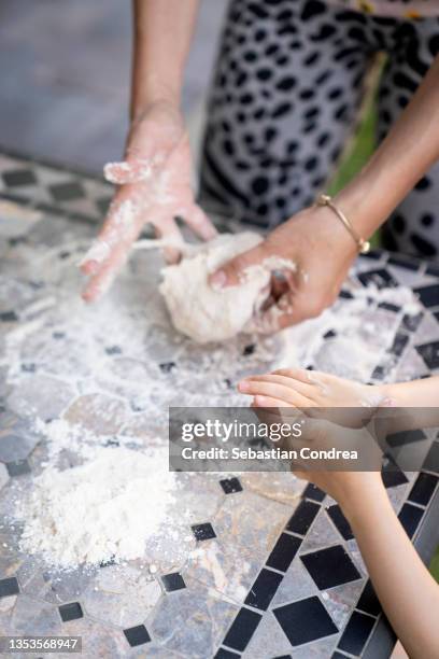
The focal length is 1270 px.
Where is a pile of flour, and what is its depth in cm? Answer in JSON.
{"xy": [98, 507], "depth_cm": 103.4}
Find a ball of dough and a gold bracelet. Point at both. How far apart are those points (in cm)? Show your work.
Ball of dough: at (208, 300), depth ≈ 119.2 cm
Gold bracelet: at (345, 222), depth ≈ 116.5 cm
Gap in the image plane ≈ 14.5 cm
Depth gap = 119.2 - 116.5 = 2.7 cm
Distance = √(gap in the image plane² + depth gap²) = √(14.5² + 2.7²) = 14.7 cm
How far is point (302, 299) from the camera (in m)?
1.170
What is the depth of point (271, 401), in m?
1.051
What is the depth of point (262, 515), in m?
1.046
